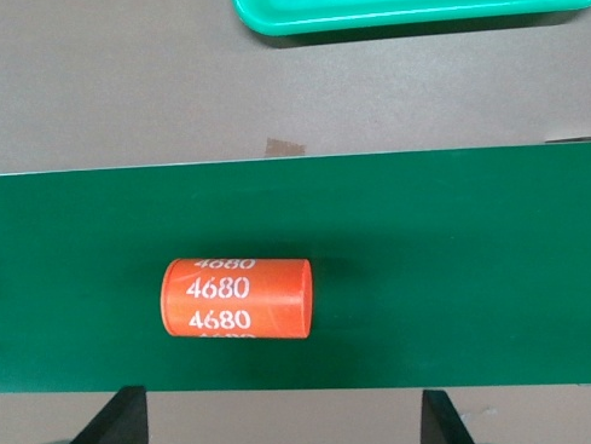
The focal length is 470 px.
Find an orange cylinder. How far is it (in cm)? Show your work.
Position in the image: (213, 298)
Opposite edges: (161, 298), (311, 298)
Span in pixels = 311 - 161 = 150 px
True span ≈ 8.2 cm
Distance = focal length · true span / span in pixels = 470 · 8.2 / 150 = 25.7 cm
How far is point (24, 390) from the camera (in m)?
0.32
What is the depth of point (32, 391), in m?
0.32
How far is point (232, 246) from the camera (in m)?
0.29
